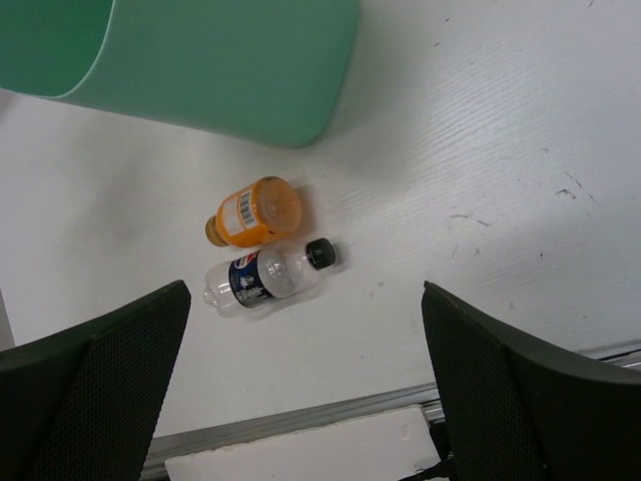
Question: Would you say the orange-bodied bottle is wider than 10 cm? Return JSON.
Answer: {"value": false}

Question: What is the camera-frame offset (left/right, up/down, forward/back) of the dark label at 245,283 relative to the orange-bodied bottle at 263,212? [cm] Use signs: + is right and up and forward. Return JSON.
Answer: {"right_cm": -2.3, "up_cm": -7.1, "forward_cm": 2.9}

